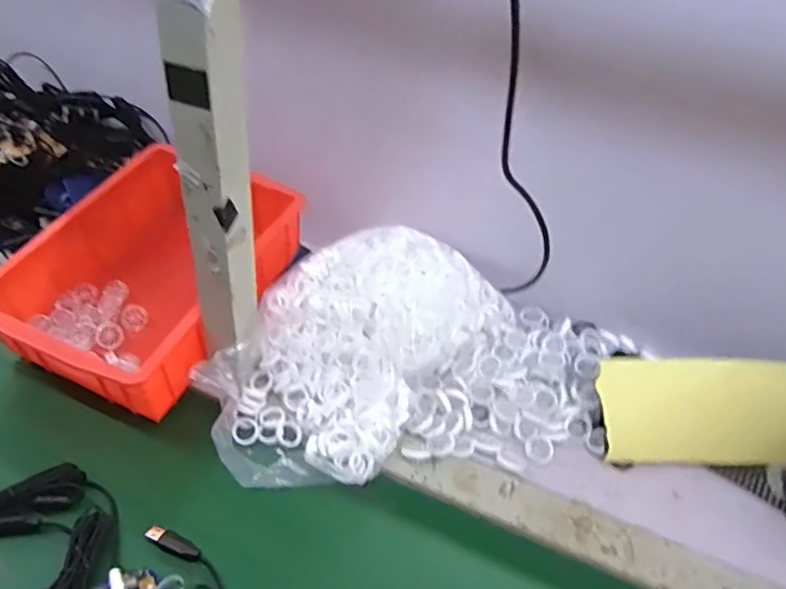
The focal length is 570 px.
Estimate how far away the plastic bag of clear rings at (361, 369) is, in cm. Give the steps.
Edges: (447, 245), (234, 478)
Real size ≈ 31.2 cm
Size in pixels = √((447 − 234)² + (478 − 245)²) = 316 px
Distance from the camera = focal length × real size ÷ size in pixels = 570 × 31.2 ÷ 316 = 56.3 cm
